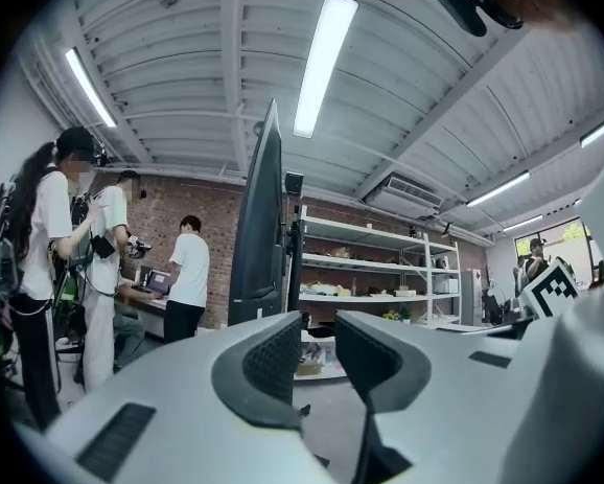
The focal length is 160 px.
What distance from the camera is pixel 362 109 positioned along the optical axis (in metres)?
1.303

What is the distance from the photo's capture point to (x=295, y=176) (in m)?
1.000

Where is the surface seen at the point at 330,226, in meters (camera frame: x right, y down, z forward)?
(0.347, -0.190, 1.875)

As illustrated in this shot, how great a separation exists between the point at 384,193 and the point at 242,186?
7.447ft

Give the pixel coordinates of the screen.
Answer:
(260, 231)

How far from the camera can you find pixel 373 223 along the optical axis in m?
2.705

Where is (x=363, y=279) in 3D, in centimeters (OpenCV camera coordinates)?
(98.0, 61.7, 240.1)

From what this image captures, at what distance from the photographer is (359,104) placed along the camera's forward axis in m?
1.251

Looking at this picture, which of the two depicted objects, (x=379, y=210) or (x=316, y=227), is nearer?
(x=316, y=227)

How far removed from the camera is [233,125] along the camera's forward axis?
4.981 ft

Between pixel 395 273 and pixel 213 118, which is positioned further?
pixel 395 273

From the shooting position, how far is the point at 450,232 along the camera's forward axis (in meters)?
2.856

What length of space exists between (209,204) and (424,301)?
4278mm

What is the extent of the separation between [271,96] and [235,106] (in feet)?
1.272

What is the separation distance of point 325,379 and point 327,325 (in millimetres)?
629

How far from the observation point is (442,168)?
1.769m

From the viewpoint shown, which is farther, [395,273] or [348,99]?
[395,273]

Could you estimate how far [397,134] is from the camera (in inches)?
58.91
